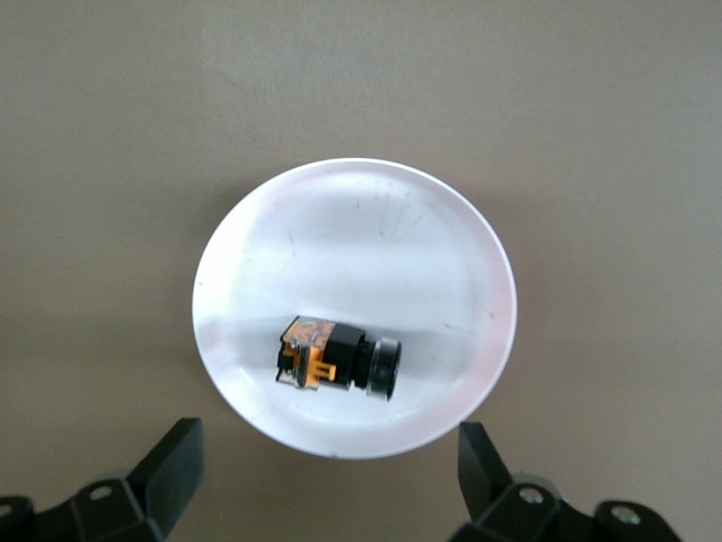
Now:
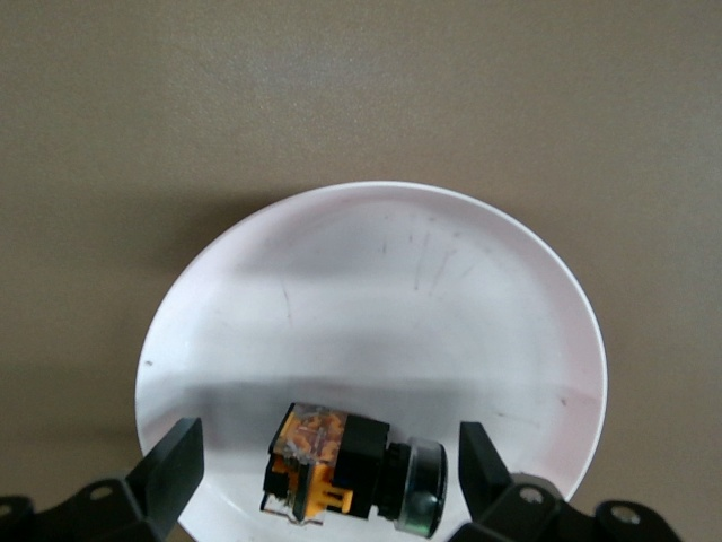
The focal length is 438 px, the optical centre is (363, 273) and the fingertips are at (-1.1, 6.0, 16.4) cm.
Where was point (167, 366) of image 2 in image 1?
[212, 288]
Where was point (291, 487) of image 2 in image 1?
[295, 365]
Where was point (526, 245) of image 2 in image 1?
[456, 202]
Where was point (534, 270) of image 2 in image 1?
[463, 219]
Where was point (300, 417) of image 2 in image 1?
[302, 323]
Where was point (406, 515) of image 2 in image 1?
[371, 383]
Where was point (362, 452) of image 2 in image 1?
[342, 342]
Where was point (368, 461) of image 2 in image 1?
[346, 347]
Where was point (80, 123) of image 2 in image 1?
[152, 124]
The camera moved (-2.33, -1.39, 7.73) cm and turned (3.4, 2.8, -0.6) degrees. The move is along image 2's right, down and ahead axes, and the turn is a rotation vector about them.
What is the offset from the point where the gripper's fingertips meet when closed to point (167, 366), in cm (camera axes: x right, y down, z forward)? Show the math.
Same point in image 1: (212, 288)
Lens distortion: small
Corrected for the turn = (212, 288) rotated by (-3.4, -2.8, 0.6) degrees = (187, 313)
Parallax in y = 313 - 366 = -53 px
Pixels from centre = 313 - 273 = 40 px
Depth = (focal length * move down - pixels from centre * move ahead) / parallax = (438 * (-1.39) - 40 * 7.73) / (-53) = (-608.82 - 309.2) / (-53) = -918.02 / (-53) = 17.3 cm
Right of the camera = (x - centre x) * depth / focal length = (167 - 363) * 17.3 / 438 = -7.7 cm
Down from the camera = (y - centre y) * depth / focal length = (366 - 273) * 17.3 / 438 = 3.7 cm
From the fingertips = (right, down, depth) - fingertips = (-7.7, 3.7, 17.3) - (-1.1, 6.0, 16.4) = (-6.6, -2.3, 0.9) cm
Between the fingers? no
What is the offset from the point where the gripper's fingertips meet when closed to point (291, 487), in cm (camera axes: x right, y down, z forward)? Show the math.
Same point in image 1: (295, 365)
Lens distortion: small
Corrected for the turn = (295, 365) rotated by (-3.4, -2.8, 0.6) degrees = (271, 393)
Parallax in y = 393 - 487 = -94 px
Pixels from centre = 393 - 273 = 120 px
Depth = (focal length * move down - pixels from centre * move ahead) / parallax = (438 * (-1.39) - 120 * 7.73) / (-94) = (-608.82 - 927.6) / (-94) = -1536.42 / (-94) = 16.3 cm
Right of the camera = (x - centre x) * depth / focal length = (291 - 363) * 16.3 / 438 = -2.7 cm
Down from the camera = (y - centre y) * depth / focal length = (487 - 273) * 16.3 / 438 = 8.0 cm
From the fingertips = (right, down, depth) - fingertips = (-2.7, 8.0, 16.3) - (-1.1, 6.0, 16.4) = (-1.6, 2.0, -0.1) cm
Between the fingers? no
